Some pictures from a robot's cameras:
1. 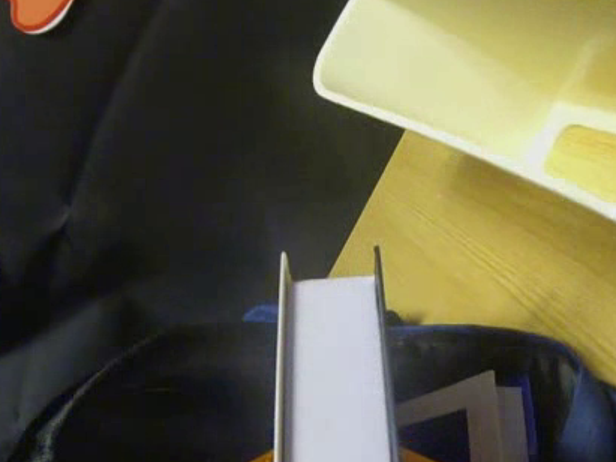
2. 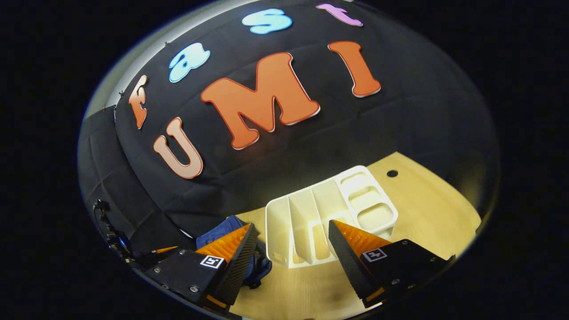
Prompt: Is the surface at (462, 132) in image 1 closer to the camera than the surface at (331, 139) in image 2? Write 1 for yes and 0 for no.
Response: 1

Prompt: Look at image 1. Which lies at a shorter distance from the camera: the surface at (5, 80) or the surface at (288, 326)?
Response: the surface at (288, 326)

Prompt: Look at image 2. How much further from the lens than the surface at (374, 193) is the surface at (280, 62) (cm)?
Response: 8.0 centimetres

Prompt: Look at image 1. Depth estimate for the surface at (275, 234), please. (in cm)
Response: 47.2 centimetres

